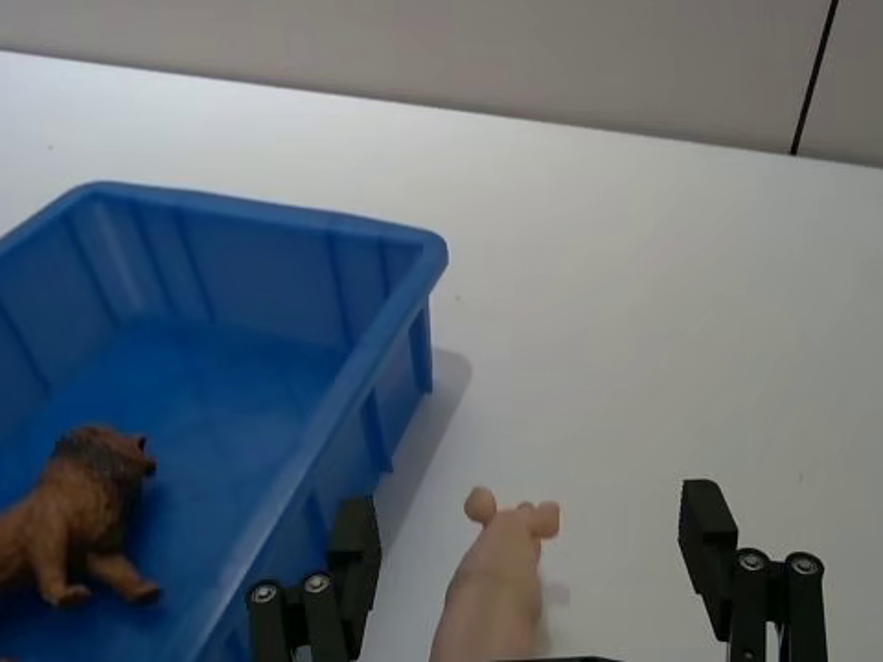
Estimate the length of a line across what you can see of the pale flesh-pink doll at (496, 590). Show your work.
Actual size ≈ 2.7 cm
Edges: (451, 581), (543, 600)
Apparent size = sqrt((543 - 451)^2 + (600 - 581)^2) = 94 px
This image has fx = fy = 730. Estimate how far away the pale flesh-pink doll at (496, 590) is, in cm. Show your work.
Depth = focal length * actual size / apparent size = 730 * 2.7 / 94 = 21.0 cm
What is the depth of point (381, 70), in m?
0.553
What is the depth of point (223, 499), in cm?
28.0
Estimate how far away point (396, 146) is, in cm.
49.9
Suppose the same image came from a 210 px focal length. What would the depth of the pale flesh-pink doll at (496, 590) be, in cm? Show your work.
Depth = focal length * actual size / apparent size = 210 * 2.7 / 94 = 6.0 cm
